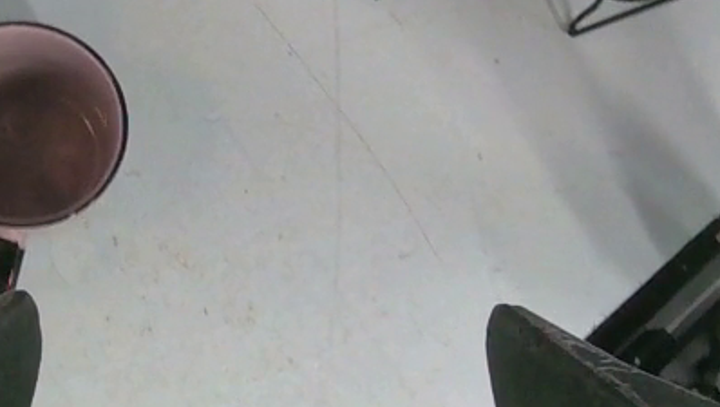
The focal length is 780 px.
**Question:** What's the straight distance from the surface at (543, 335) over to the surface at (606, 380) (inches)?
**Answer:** 0.8

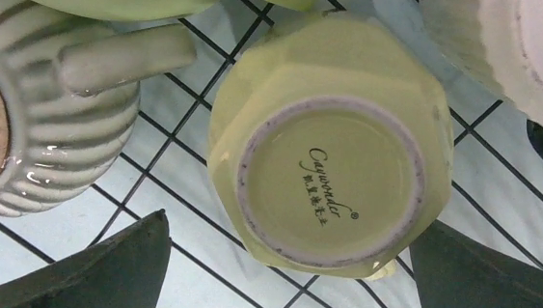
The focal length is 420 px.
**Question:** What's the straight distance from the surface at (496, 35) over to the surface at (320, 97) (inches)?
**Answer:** 1.9

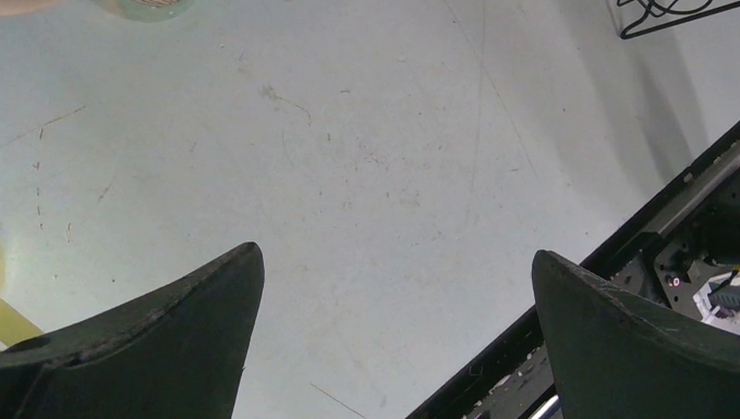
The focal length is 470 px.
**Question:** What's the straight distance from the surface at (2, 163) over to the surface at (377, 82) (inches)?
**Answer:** 9.6

